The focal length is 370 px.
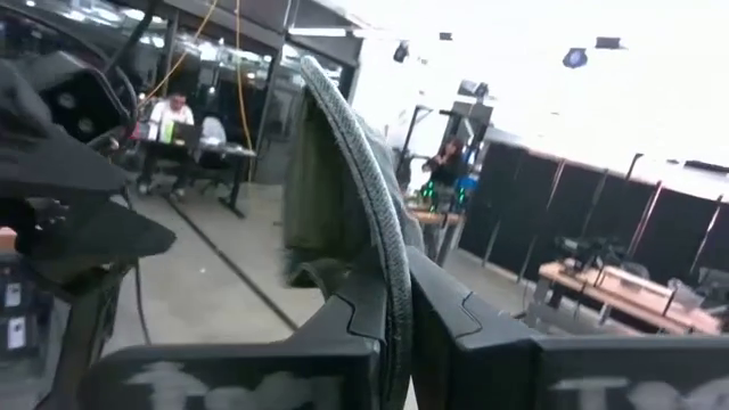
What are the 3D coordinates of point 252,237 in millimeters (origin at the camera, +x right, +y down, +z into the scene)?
(-1242, 372, 4165)

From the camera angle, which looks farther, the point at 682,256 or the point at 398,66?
the point at 398,66

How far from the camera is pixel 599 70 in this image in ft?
13.118

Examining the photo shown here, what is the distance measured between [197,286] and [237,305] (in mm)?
391

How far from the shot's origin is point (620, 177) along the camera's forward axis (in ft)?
12.429

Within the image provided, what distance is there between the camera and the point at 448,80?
4863mm

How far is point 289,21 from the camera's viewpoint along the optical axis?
489.7 centimetres

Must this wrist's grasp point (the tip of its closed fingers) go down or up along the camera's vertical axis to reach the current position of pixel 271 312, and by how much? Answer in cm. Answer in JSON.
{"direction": "down", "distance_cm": 80.3}

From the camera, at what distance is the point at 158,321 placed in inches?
92.32

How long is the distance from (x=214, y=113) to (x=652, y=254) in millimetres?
5161

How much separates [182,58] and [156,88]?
1.538ft

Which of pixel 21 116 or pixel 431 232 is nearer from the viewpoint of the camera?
pixel 21 116

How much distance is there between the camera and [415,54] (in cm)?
510.1

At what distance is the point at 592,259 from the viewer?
2757 mm

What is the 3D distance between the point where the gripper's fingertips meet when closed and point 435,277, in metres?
0.027

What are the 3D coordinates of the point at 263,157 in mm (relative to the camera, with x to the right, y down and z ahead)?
(-1424, -674, 5326)

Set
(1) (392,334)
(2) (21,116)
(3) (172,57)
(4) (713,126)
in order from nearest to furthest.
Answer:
(1) (392,334) → (2) (21,116) → (4) (713,126) → (3) (172,57)

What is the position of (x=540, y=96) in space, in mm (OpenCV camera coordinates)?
(2128, -1294, 4391)

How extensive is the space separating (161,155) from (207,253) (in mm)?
1776

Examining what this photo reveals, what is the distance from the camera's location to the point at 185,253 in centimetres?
335.5

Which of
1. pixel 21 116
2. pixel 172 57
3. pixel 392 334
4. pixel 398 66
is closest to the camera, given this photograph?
pixel 392 334

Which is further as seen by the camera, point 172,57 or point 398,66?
point 398,66

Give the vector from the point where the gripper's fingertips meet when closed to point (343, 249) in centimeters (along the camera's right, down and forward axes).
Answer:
(-1.7, -0.3, 1.8)

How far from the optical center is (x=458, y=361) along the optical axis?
0.186 feet

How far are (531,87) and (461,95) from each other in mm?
832

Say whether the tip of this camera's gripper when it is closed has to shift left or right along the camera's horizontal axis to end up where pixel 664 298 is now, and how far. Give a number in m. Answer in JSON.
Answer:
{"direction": "right", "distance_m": 1.974}

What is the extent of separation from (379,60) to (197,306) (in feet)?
13.836
